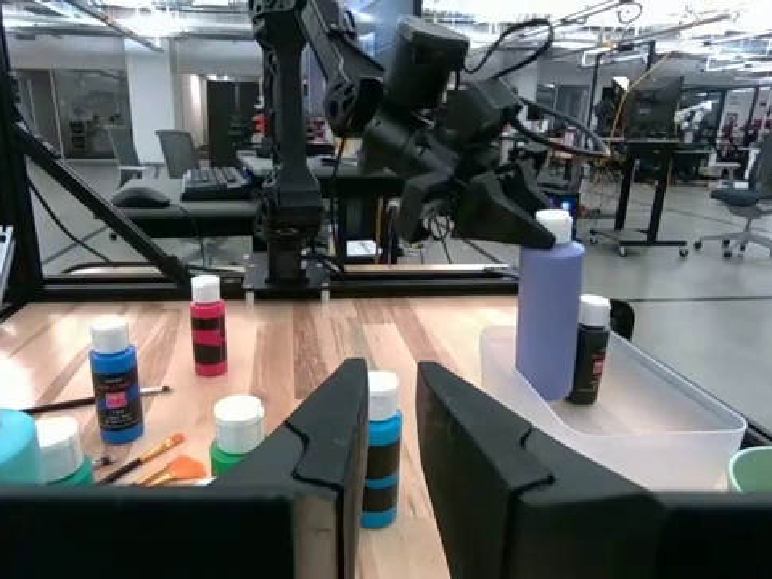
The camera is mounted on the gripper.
Were this image turned on its side counterclockwise, would the small dark paint bottle located at x=592, y=328 be shown below or above the small blue paint bottle located at x=113, y=354? -> Above
After a quarter turn clockwise, is the small dark paint bottle located at x=592, y=328 above or below the small blue paint bottle located at x=113, y=354? -> Below
